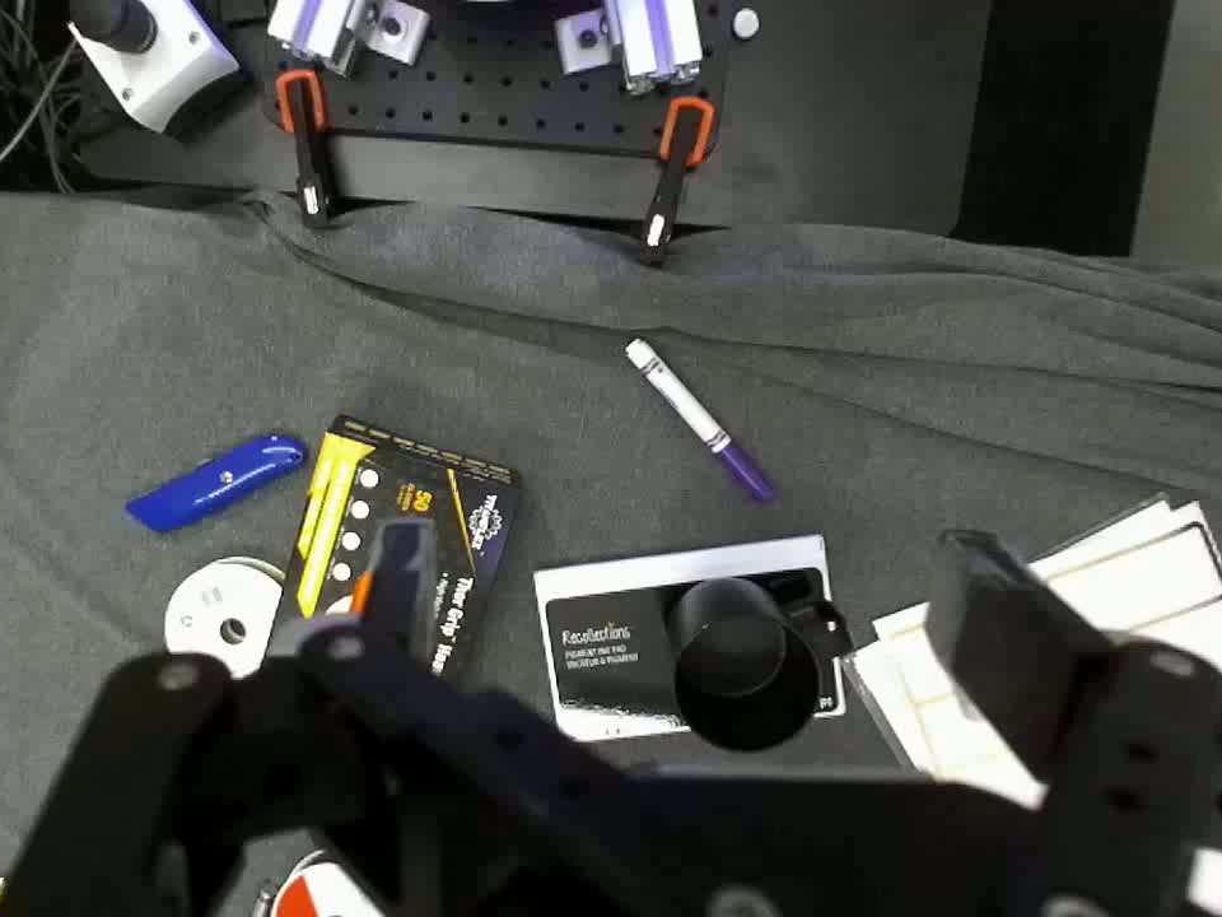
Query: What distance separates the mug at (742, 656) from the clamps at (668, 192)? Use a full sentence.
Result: The real-world distance between the mug and the clamps is approximately 30.4 cm.
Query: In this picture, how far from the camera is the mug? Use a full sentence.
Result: The camera sees the mug at a depth of 60.3 cm.
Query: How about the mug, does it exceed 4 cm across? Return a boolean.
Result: true
